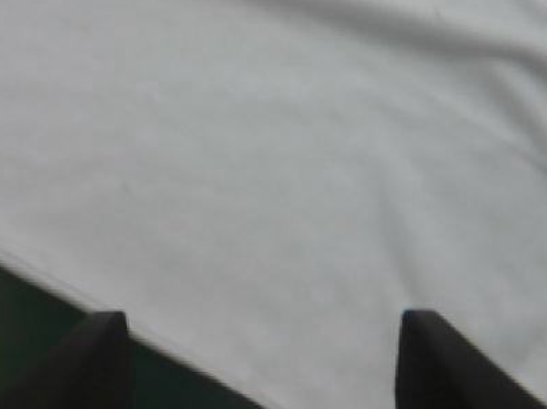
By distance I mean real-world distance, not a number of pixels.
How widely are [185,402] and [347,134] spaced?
0.463 feet

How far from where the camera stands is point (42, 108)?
30.2cm

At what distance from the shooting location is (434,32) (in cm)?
31.7

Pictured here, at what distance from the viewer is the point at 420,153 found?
0.316m

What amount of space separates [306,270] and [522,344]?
10.4 centimetres

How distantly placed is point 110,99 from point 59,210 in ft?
0.179

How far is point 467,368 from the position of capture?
0.315ft

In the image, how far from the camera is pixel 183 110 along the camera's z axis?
0.308 meters

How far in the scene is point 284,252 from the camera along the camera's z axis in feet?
1.016

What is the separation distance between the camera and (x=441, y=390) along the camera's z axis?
0.097 meters

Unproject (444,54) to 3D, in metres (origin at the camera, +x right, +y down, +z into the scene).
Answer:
(0.080, -0.070, 0.318)

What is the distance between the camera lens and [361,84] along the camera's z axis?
1.033 ft

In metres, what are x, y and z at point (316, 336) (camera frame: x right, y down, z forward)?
(0.019, 0.060, 0.310)

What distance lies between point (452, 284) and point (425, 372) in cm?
22.0

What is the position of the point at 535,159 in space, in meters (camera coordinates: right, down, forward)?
(0.122, -0.021, 0.320)

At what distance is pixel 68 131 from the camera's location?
0.996 feet

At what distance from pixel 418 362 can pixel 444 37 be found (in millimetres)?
241

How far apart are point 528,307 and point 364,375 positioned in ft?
0.267
